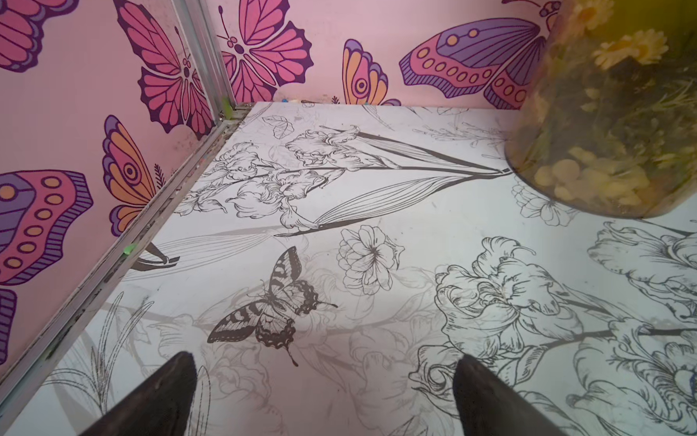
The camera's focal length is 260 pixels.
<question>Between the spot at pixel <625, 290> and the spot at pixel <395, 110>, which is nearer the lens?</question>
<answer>spot at pixel <625, 290></answer>
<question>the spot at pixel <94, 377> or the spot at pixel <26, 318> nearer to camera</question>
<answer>spot at pixel <94, 377></answer>
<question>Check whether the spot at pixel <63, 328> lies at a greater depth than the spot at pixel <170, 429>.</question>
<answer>Yes</answer>
